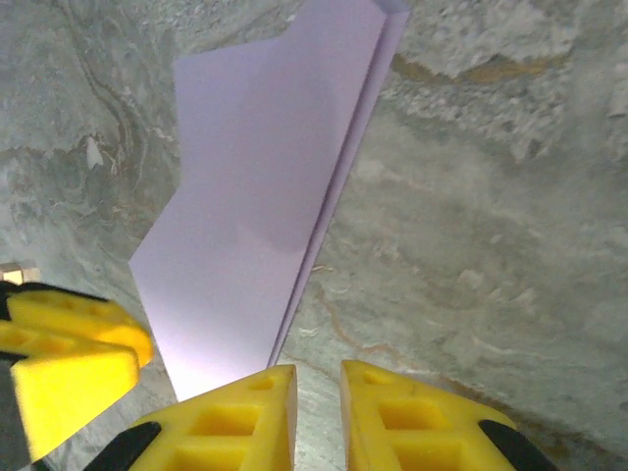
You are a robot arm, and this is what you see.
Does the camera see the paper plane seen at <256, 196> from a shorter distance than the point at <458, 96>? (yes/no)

no

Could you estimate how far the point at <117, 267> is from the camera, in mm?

220 mm

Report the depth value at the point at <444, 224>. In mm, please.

90 mm

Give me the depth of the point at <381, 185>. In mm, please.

99 mm

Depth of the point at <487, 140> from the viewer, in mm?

81 mm

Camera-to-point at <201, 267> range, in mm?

161 mm

